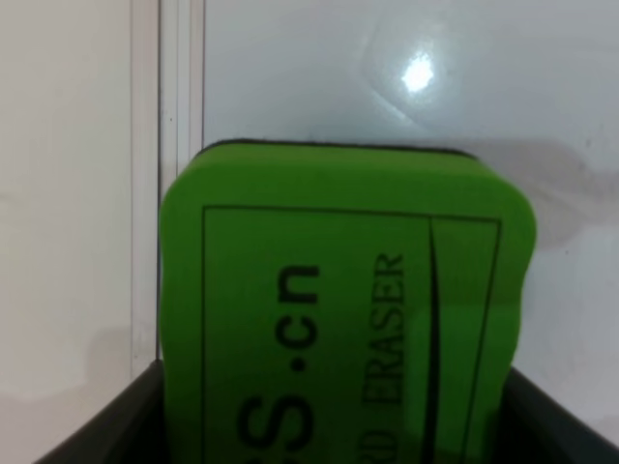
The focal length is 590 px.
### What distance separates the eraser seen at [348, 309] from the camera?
Approx. 0.089 m

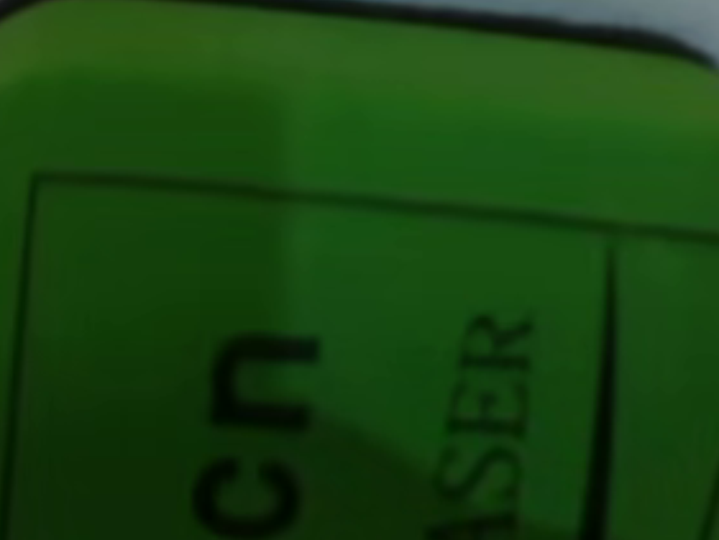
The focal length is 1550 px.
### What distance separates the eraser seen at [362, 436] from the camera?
Approx. 0.092 m

